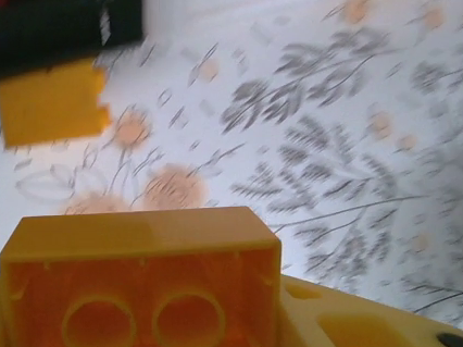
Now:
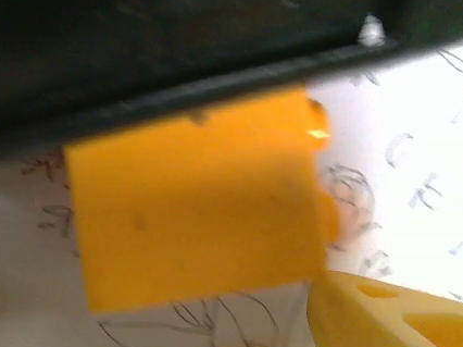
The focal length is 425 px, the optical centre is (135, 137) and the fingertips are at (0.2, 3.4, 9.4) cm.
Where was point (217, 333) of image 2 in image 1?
[76, 187]
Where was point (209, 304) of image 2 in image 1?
[71, 174]
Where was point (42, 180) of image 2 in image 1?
out of view
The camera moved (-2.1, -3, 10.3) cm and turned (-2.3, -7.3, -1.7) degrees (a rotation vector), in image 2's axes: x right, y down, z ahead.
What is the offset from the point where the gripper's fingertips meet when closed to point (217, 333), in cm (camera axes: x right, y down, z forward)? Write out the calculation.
Match in image 1: (76, 187)
Lens distortion: small
Corrected for the turn = (76, 187) rotated by (2.3, 7.3, 1.7) degrees = (129, 168)
Shift in y = 168 − 333 = -165 px
Pixels from centre = 168 − 137 = 31 px
Depth = (focal length × move down − pixels from centre × move ahead) ÷ shift = (425 × (-3) − 31 × 10.3) ÷ (-165) = (-1275 − 319.3) ÷ (-165) = -1594.3 ÷ (-165) = 9.7 cm
Right of the camera = (x − centre x) × depth ÷ focal length = (217 − 135) × 9.7 ÷ 425 = 1.9 cm
Down from the camera = (y − centre y) × depth ÷ focal length = (333 − 137) × 9.7 ÷ 425 = 4.5 cm
Offset = (right, down, depth) − fingertips = (1.9, 4.5, 9.7) − (0.2, 3.4, 9.4) = (1.7, 1.1, 0.3) cm
Would closing now pinch that exact spot? maybe
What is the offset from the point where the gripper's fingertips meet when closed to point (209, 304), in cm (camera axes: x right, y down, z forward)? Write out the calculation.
Match in image 1: (71, 174)
Lens distortion: small
Corrected for the turn = (71, 174) rotated by (2.3, 7.3, 1.7) degrees = (125, 155)
Shift in y = 155 − 304 = -149 px
Pixels from centre = 155 − 137 = 18 px
Depth = (focal length × move down − pixels from centre × move ahead) ÷ shift = (425 × (-3) − 18 × 10.3) ÷ (-149) = (-1275 − 185.4) ÷ (-149) = -1460.4 ÷ (-149) = 9.8 cm
Right of the camera = (x − centre x) × depth ÷ focal length = (209 − 135) × 9.8 ÷ 425 = 1.7 cm
Down from the camera = (y − centre y) × depth ÷ focal length = (304 − 137) × 9.8 ÷ 425 = 3.9 cm
Offset = (right, down, depth) − fingertips = (1.7, 3.9, 9.8) − (0.2, 3.4, 9.4) = (1.5, 0.5, 0.4) cm
Would closing now pinch that exact spot? yes
